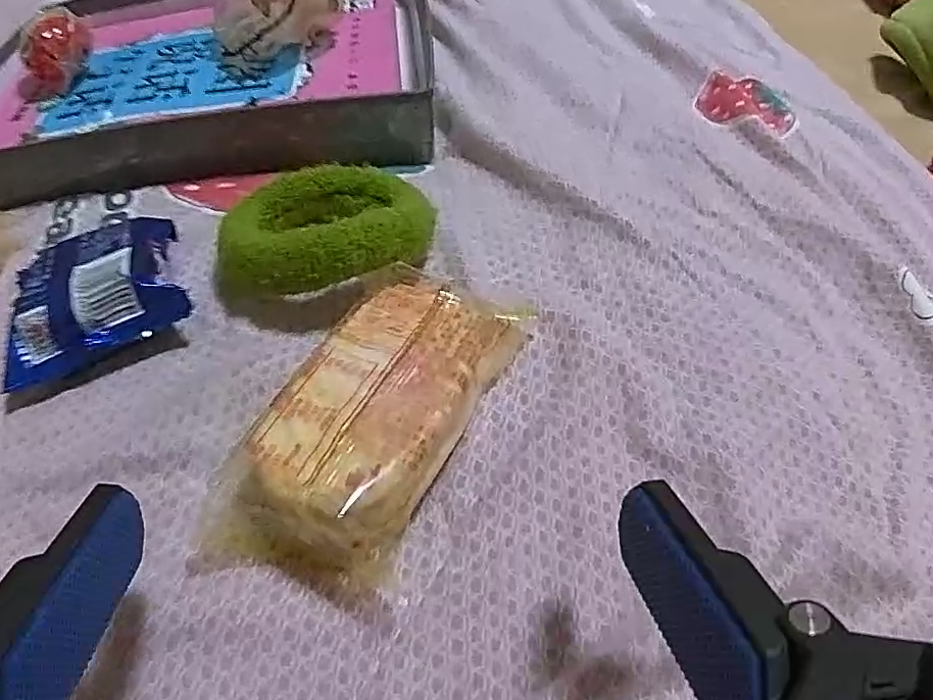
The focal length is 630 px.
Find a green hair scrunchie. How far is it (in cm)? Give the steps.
Position in the image: (314, 229)
Opposite edges: (219, 249), (432, 204)
Size in the image = √((432 - 219)² + (249 - 204)²) = 218 px
True size ≈ 7.2 cm
Depth = focal length · true size / size in the image = 630 · 7.2 / 218 = 20.8 cm
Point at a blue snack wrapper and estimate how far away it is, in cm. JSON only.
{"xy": [93, 293], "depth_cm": 18.9}
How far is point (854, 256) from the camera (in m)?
0.201
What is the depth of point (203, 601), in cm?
13.8
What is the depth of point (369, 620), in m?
0.136
